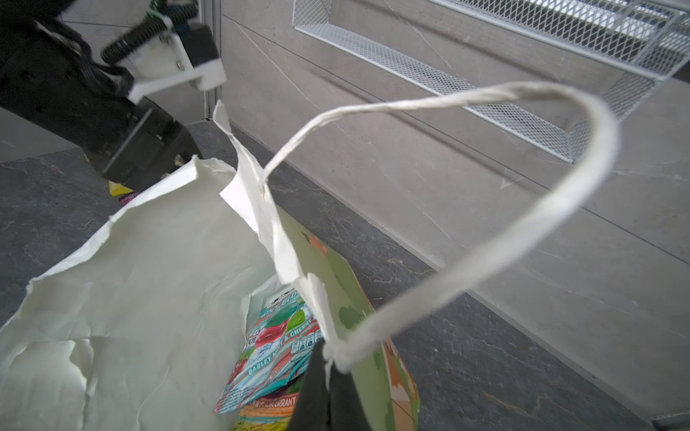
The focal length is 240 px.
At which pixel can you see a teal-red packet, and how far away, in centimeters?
(276, 355), 22.5 centimeters

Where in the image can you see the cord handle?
(466,268)

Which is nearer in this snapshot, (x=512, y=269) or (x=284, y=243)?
(x=284, y=243)

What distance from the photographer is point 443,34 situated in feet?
1.244

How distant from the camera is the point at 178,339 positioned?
266 mm

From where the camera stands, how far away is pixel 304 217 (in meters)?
0.510

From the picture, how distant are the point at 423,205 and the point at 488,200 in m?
0.114

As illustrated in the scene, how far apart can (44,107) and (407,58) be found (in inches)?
16.76

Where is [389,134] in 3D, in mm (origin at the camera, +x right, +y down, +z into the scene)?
(121, -154, 488)

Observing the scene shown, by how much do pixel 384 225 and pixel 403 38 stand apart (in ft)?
1.142

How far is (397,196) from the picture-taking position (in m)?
0.532

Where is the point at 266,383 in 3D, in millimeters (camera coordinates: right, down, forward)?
(-55, 136, 210)

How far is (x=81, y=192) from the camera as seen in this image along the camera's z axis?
1.329ft

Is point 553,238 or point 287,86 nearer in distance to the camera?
point 553,238

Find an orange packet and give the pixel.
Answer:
(267, 408)

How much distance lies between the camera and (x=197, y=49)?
214 mm

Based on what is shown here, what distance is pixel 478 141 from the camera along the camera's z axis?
1.343 ft

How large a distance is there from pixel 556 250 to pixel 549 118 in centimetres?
20.9

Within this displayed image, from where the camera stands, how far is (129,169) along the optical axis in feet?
0.645

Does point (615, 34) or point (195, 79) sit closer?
point (195, 79)
